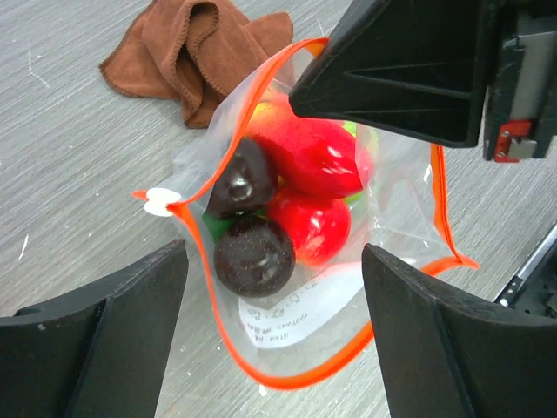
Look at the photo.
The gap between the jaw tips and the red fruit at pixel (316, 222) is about 13.9 cm.
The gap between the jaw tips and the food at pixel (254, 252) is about 10.2 cm.
